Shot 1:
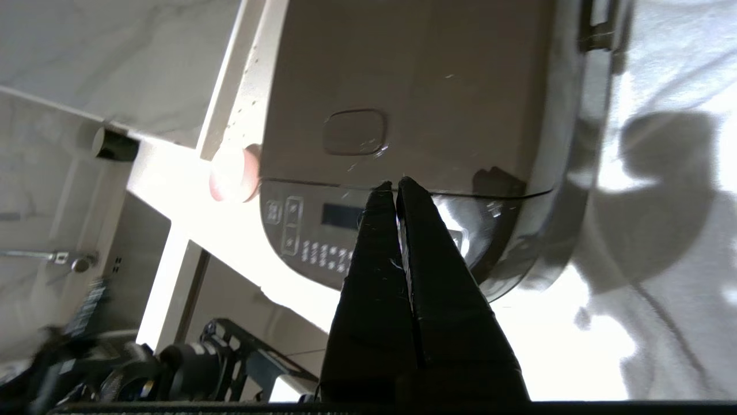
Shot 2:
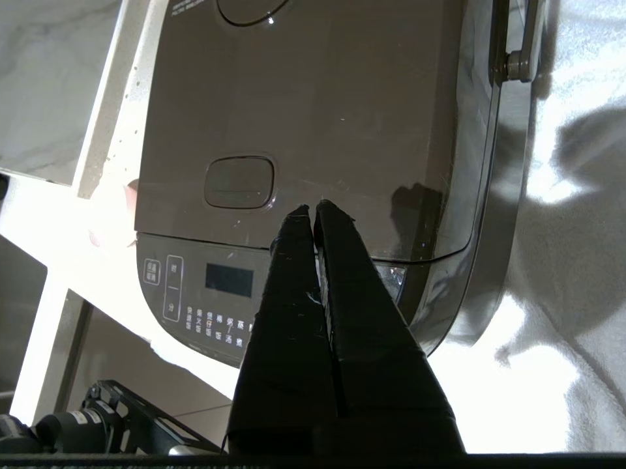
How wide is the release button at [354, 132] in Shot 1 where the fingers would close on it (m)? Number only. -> 0.035
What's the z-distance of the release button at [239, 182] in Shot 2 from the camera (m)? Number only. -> 0.263
